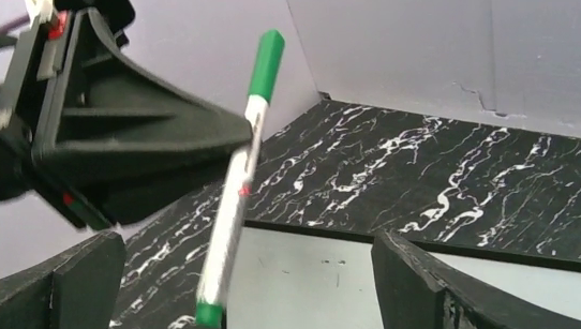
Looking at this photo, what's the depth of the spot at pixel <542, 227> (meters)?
I'd say 0.493 meters.
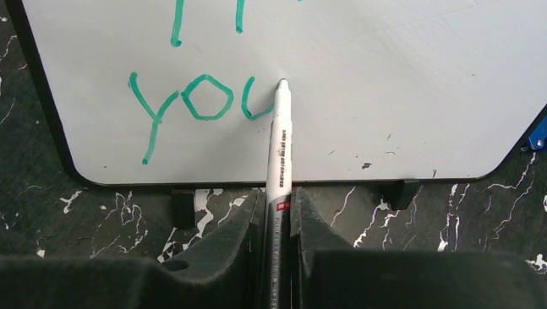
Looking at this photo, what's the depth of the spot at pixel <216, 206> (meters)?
I'd say 0.260 meters.
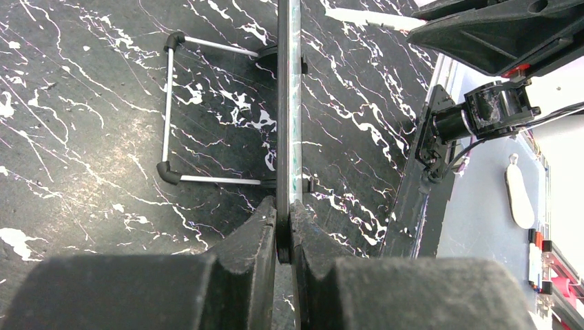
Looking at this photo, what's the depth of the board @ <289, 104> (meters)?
I'd say 0.135 meters.
